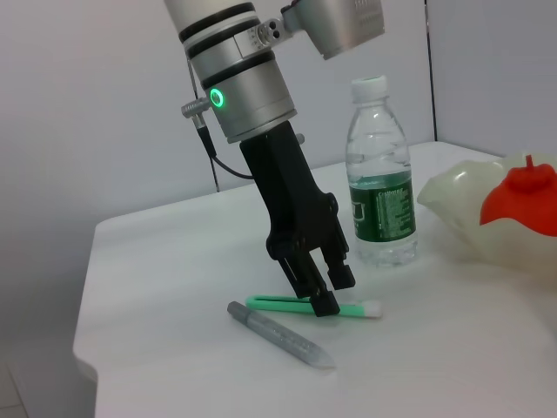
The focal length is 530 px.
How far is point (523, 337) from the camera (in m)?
0.378
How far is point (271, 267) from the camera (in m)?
0.557
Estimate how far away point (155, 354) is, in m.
0.434
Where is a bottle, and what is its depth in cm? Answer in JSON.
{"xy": [378, 156], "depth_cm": 47.6}
